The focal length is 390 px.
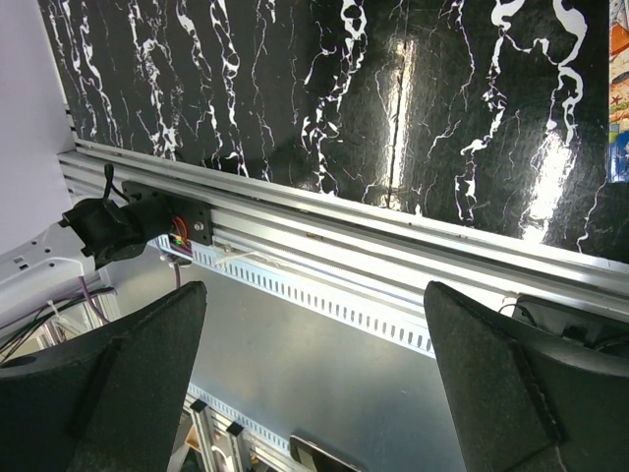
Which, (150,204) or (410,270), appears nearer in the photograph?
(410,270)

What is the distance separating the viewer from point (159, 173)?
1.947 ft

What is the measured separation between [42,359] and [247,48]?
1.356 ft

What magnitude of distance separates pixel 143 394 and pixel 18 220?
800mm

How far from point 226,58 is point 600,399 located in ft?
1.537

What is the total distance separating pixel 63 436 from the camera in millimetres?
68

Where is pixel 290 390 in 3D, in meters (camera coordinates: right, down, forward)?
(-0.047, 0.250, 0.638)

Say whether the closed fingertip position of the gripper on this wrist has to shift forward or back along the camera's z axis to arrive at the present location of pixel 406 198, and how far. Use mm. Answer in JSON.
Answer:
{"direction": "forward", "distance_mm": 241}

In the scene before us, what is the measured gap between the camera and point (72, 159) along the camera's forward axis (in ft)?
2.354

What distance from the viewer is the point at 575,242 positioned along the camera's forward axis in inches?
12.73

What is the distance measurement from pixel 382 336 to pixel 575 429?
0.427 meters

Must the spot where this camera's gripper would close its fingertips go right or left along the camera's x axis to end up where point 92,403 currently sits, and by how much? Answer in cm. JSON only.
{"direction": "left", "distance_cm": 4.3}

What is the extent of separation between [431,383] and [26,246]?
51.5cm

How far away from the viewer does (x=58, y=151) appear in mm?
737

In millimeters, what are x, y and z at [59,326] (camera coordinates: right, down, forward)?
(-805, 270, 1184)

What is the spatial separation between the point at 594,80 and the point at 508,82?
2.22 inches

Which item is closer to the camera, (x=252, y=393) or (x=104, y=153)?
(x=104, y=153)

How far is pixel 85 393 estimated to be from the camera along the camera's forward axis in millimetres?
74

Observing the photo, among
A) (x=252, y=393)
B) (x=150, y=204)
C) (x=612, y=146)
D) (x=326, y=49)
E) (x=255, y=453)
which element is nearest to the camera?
(x=612, y=146)

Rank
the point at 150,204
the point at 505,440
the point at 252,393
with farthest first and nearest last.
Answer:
the point at 252,393 > the point at 150,204 > the point at 505,440

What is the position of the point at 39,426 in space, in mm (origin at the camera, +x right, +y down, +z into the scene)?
(-45, 30, 62)

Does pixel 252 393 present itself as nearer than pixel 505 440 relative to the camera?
No

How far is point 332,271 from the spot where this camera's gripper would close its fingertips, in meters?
0.333

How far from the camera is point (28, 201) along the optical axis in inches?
28.11

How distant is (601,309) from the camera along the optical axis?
13.05 inches

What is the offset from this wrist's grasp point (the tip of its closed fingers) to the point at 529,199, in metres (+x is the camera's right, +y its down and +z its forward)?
(0.183, -0.055, 0.180)

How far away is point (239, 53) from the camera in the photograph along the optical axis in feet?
1.395
